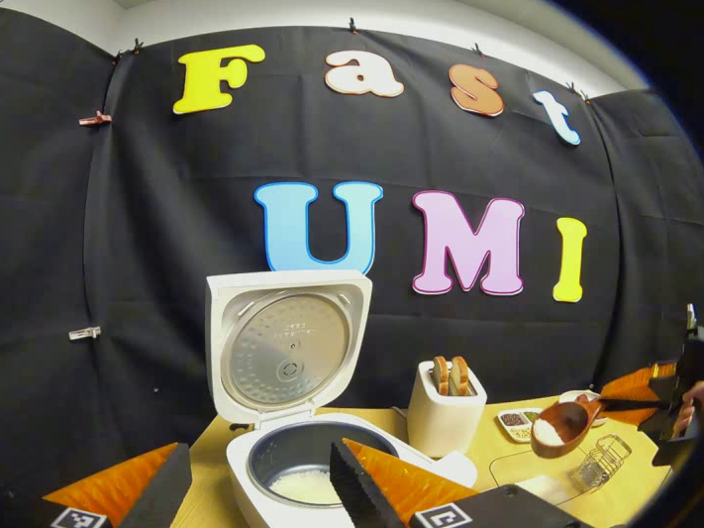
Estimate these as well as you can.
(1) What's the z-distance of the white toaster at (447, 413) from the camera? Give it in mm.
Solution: 512 millimetres
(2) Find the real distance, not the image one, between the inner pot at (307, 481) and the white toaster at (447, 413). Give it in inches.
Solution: 11.2 inches
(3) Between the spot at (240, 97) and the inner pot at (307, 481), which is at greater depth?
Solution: The spot at (240, 97)
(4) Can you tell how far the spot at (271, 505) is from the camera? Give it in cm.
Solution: 23.1 centimetres
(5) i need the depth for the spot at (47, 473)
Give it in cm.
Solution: 33.1 centimetres
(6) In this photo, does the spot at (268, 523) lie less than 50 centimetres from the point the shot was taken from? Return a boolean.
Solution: True
